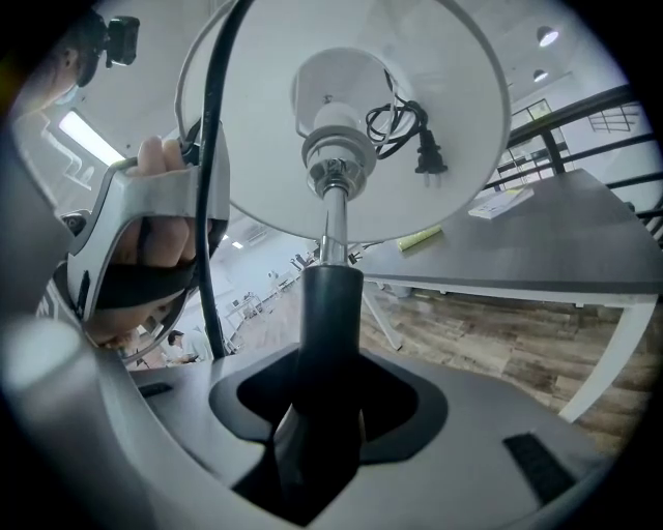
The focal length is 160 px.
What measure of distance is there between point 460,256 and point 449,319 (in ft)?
3.042

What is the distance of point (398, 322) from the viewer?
1.326 meters

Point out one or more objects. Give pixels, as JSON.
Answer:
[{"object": "shade", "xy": [265, 133]}]

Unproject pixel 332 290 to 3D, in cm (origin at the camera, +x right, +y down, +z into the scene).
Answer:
(0.0, 1.3, 7.9)

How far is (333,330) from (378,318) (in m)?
1.046

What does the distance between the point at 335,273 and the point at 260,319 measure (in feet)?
16.060

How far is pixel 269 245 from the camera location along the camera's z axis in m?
5.359

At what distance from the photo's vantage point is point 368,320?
1.633 metres

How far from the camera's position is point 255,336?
10.307 ft

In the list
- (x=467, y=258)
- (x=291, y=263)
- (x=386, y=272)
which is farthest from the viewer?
(x=291, y=263)

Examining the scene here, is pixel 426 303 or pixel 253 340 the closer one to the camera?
pixel 426 303

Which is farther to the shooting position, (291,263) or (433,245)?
(291,263)

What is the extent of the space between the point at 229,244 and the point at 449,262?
6216 mm

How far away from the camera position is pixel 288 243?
537.4 cm

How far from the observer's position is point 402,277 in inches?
19.98

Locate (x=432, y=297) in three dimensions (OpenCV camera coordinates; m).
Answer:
(0.959, 0.316, 1.330)

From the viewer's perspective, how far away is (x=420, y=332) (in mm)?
1072

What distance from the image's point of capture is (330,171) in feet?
0.325
